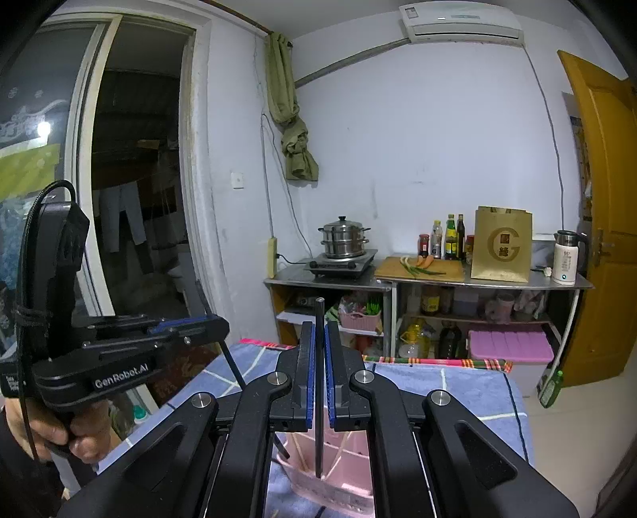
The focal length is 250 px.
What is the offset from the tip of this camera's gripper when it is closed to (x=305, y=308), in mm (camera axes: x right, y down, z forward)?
(-70, 215, 1365)

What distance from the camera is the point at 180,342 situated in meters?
0.137

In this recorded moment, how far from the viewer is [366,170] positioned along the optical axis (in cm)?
147.3

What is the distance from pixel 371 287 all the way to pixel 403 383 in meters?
0.680

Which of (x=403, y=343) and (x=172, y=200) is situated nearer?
(x=403, y=343)

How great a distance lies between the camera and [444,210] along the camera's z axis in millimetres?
1302

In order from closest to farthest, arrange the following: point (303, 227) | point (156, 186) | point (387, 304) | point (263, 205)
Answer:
point (387, 304), point (263, 205), point (303, 227), point (156, 186)

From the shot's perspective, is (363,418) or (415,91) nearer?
(363,418)

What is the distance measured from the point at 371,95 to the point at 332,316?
1.433m

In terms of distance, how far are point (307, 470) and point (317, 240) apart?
5.269 feet

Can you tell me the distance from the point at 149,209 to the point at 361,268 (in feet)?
8.844

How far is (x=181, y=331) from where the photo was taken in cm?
14.2

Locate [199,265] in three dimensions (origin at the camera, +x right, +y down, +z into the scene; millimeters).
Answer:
(-633, -10, 1223)

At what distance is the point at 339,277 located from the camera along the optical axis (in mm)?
1279

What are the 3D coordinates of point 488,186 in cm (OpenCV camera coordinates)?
(101.0, -47.8, 112.7)

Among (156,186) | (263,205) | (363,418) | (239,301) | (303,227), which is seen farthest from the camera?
(156,186)

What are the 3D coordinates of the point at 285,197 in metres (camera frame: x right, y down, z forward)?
(-0.205, -0.464, 1.567)

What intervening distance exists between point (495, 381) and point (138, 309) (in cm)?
363.9

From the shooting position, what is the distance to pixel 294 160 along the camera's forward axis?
5.099 ft

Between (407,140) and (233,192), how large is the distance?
1077 millimetres

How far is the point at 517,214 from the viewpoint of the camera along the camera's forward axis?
0.751 metres

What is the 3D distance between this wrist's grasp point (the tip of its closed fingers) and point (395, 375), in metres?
0.462

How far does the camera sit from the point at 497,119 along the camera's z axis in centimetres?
96.2

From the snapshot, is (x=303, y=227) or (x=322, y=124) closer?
(x=322, y=124)

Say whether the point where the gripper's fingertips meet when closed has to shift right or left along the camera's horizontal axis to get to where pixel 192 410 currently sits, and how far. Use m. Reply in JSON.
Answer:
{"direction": "left", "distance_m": 0.040}

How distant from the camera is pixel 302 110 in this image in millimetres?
1529

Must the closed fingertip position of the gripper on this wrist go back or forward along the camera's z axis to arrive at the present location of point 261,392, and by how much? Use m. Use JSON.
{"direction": "back", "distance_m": 0.058}
